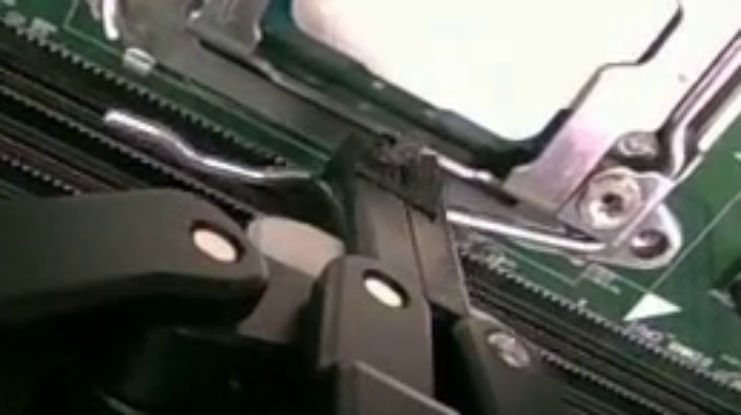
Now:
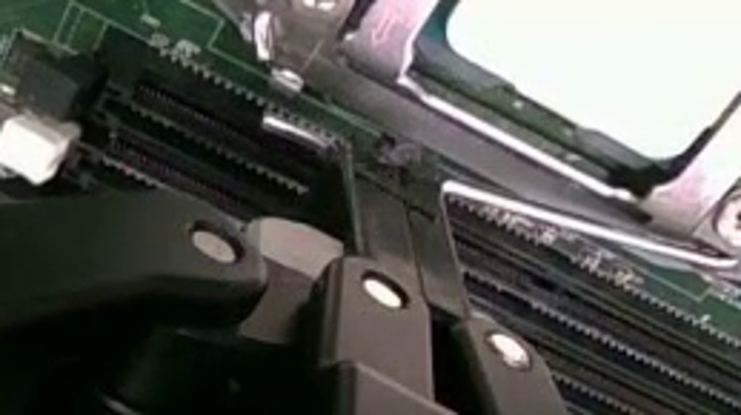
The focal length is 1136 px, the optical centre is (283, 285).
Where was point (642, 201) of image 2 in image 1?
[503, 183]
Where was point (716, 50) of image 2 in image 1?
[566, 29]
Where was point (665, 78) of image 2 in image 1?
[516, 58]
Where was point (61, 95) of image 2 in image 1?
out of view
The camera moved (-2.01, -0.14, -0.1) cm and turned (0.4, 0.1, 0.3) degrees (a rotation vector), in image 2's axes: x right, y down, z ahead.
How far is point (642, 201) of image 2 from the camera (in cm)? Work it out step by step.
Match in image 1: (503, 183)
Lens distortion: small
Without the rotation = (503, 183) rotated by (-0.4, -0.1, -0.3) degrees = (500, 190)
Parallax in x = 500 − 642 = -142 px
Pixels from centre = 500 − 283 = 217 px
Depth = (focal length × move right − pixels from centre × move ahead) / parallax = (1136 × (-2.01) − 217 × (-0.1)) / (-142) = (-2283.36 − (-21.7)) / (-142) = -2261.66 / (-142) = 15.9 cm
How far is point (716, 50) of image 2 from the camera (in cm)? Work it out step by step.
Match in image 1: (566, 29)
Lens distortion: small
Without the rotation = (566, 29) rotated by (-0.4, -0.1, -0.3) degrees = (562, 36)
Parallax in x = 562 − 716 = -154 px
Pixels from centre = 562 − 283 = 279 px
Depth = (focal length × move right − pixels from centre × move ahead) / parallax = (1136 × (-2.01) − 279 × (-0.1)) / (-154) = (-2283.36 − (-27.9)) / (-154) = -2255.46 / (-154) = 14.6 cm
